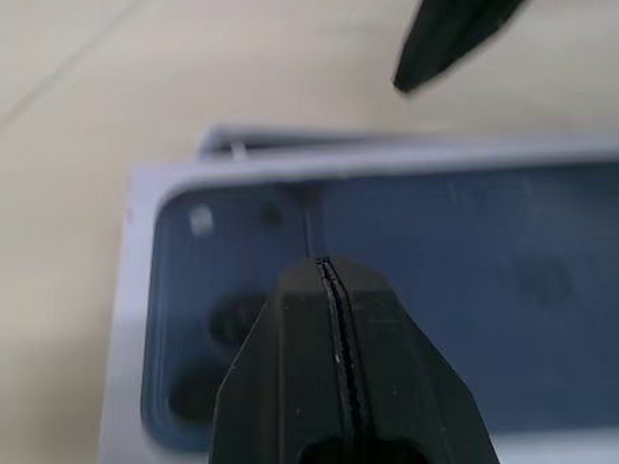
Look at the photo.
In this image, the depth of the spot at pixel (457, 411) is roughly 6 centimeters.
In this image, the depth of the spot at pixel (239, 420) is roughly 6 centimeters.
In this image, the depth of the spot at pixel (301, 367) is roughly 6 centimeters.
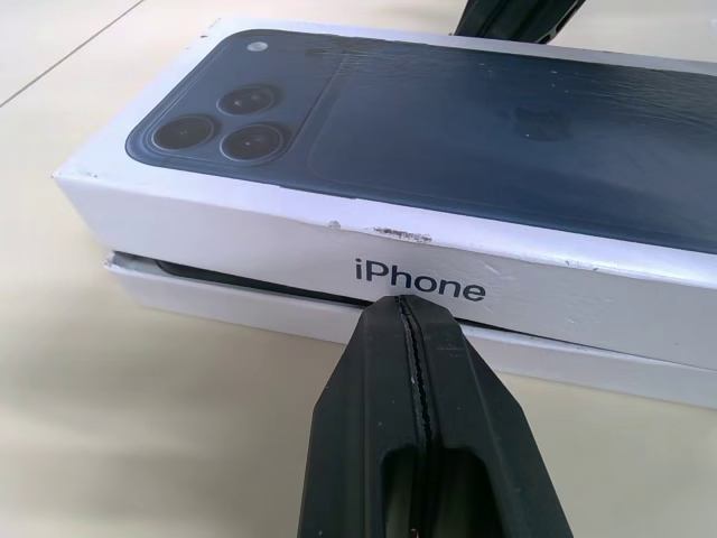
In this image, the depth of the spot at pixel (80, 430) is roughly 11 centimeters.
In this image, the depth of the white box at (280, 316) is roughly 12 centimeters.
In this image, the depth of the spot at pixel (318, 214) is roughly 9 centimeters.
